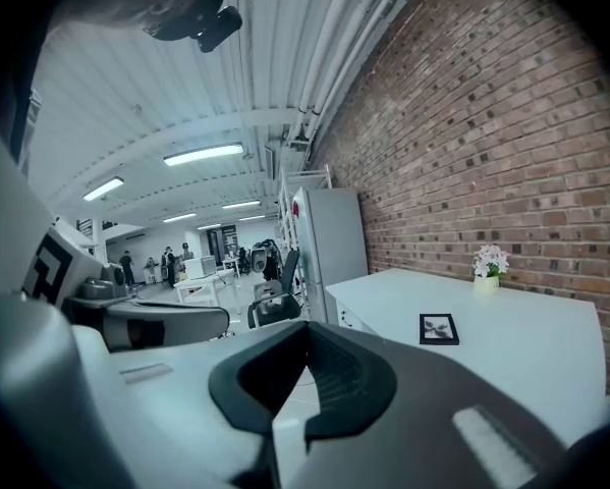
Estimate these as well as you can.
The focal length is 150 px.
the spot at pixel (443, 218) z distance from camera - 67 cm.
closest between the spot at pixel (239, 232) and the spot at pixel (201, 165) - The spot at pixel (201, 165).
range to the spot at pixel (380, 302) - 62 cm.
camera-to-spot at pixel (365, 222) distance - 144 cm.
